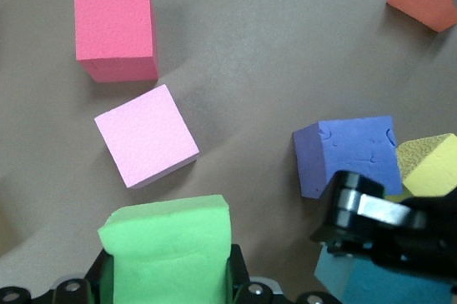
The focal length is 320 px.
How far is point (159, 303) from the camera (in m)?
0.138
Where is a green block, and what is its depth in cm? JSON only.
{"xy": [165, 269], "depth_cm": 13.8}
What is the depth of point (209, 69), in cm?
31.4
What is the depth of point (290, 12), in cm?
32.3
